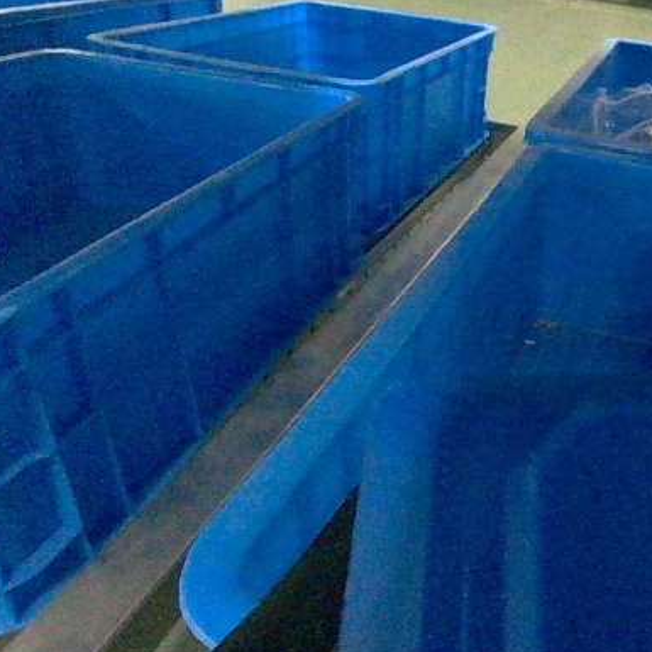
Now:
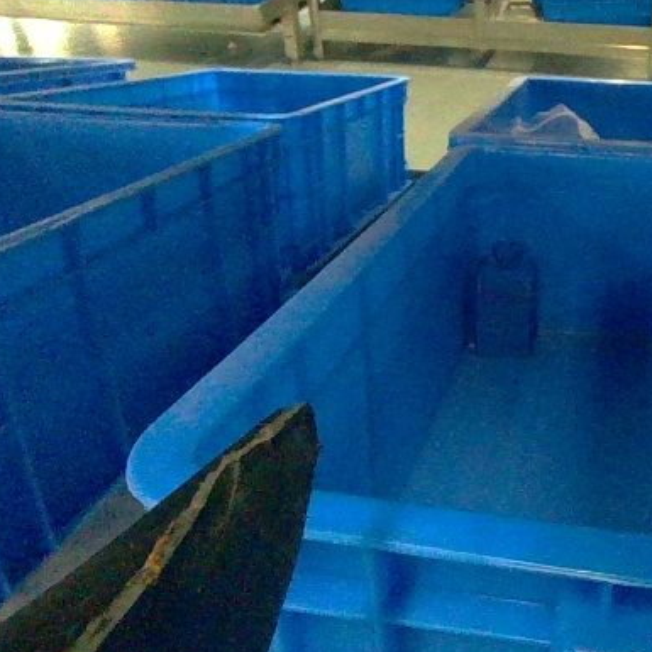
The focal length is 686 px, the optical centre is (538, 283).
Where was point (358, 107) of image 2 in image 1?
[441, 64]
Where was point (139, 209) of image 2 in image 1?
[219, 200]
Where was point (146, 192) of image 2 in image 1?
[226, 183]
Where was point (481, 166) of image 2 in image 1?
[556, 168]
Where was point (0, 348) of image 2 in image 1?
[89, 345]
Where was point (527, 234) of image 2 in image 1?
[594, 237]
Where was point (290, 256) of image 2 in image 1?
[361, 218]
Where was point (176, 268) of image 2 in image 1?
[252, 250]
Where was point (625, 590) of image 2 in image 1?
out of view
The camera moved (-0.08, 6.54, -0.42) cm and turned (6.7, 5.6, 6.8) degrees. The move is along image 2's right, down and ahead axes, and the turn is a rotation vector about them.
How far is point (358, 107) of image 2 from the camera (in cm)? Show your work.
Same point in image 1: (441, 64)
Lens distortion: small
Without the rotation = (441, 64) rotated by (-6.7, -5.6, -6.8) degrees = (355, 163)
Parallax in y = 163 - 107 = 56 px
Pixels from centre = 163 - 283 = -120 px
Depth = (focal length * move down - pixels from centre * move ahead) / parallax = (686 * 6.54 - (-120) * (-0.42)) / 56 = (4486.44 - 50.4) / 56 = 4436.04 / 56 = 79.2 cm
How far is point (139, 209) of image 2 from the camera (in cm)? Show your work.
Same point in image 1: (219, 200)
Lens distortion: small
Without the rotation = (219, 200) rotated by (-6.7, -5.6, -6.8) degrees = (132, 322)
Parallax in y = 322 - 209 = 113 px
Pixels from centre = 322 - 283 = 39 px
Depth = (focal length * move down - pixels from centre * move ahead) / parallax = (686 * 6.54 - 39 * (-0.42)) / 113 = (4486.44 - (-16.38)) / 113 = 4502.82 / 113 = 39.8 cm
